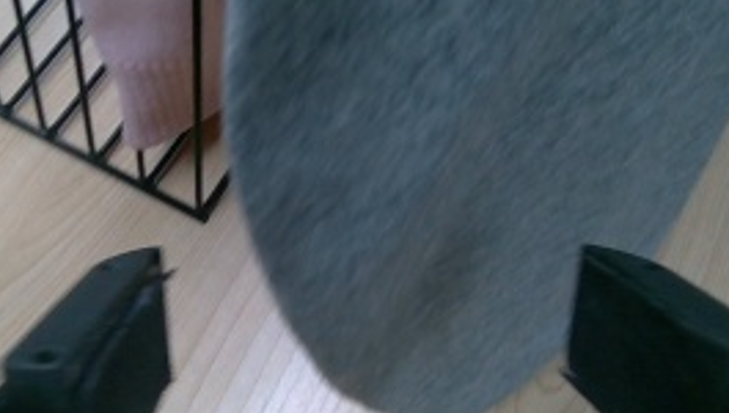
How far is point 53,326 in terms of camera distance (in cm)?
7.1

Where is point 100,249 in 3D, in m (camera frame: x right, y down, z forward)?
(-0.120, 0.019, 0.259)

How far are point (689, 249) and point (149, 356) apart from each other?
0.759 feet

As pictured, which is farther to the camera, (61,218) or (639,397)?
(61,218)

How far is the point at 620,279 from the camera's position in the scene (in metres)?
0.089

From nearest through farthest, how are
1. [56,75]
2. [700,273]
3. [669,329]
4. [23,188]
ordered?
[669,329]
[700,273]
[23,188]
[56,75]

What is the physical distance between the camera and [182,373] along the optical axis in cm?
23.4

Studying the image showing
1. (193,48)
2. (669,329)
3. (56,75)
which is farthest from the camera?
(56,75)

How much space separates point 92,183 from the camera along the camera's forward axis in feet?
0.899

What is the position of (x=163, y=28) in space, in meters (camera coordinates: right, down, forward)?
(-0.072, -0.064, 0.212)

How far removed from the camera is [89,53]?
308mm

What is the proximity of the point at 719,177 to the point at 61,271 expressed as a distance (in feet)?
0.942

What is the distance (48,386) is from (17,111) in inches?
11.05

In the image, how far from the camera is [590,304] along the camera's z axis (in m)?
0.096

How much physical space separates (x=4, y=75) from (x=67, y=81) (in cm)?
3.7

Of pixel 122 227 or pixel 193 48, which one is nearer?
pixel 193 48

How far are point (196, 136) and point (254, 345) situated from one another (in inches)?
3.48

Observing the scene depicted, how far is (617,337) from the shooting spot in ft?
0.291

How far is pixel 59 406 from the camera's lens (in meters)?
0.063

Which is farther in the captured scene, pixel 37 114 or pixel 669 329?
pixel 37 114

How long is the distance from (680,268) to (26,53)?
29.0 cm

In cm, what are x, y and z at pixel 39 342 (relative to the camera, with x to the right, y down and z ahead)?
(-3.9, 1.6, 6.7)

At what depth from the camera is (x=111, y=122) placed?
0.947 ft
